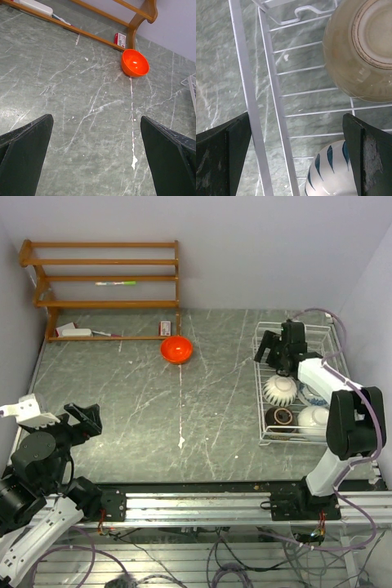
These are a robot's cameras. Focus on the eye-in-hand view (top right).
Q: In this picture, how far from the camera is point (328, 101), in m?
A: 0.23m.
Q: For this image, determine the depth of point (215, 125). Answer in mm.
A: 296mm.
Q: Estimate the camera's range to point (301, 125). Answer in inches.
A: 10in.
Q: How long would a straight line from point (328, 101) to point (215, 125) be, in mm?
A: 206mm.
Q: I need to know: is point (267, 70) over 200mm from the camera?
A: Yes.
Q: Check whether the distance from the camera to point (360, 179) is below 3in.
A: No.
